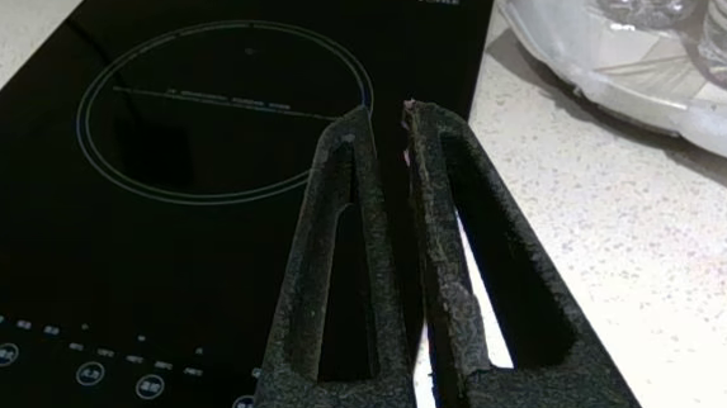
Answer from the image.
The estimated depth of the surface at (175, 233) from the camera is 17.6 inches.
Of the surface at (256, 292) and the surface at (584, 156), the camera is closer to the surface at (256, 292).
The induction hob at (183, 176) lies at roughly 18.9 inches from the camera.
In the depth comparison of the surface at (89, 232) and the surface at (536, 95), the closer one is the surface at (89, 232).
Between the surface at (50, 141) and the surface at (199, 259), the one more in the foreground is the surface at (199, 259).
